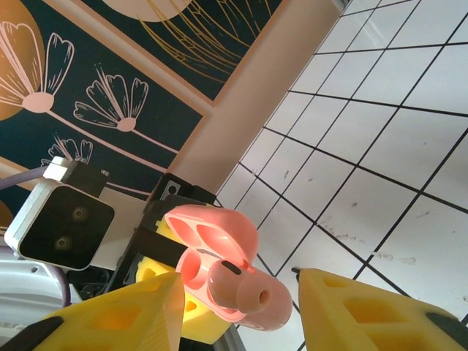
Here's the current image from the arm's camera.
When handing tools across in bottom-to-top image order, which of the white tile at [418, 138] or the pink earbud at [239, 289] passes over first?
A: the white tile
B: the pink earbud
B
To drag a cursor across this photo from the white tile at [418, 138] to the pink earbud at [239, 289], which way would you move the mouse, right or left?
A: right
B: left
B
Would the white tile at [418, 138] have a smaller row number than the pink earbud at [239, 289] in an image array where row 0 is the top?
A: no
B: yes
B
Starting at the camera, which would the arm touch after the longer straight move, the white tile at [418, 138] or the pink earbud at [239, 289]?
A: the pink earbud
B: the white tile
B
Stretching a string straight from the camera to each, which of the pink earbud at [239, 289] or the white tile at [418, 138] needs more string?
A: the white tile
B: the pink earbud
A
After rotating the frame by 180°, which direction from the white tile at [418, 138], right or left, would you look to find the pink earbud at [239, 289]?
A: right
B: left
A
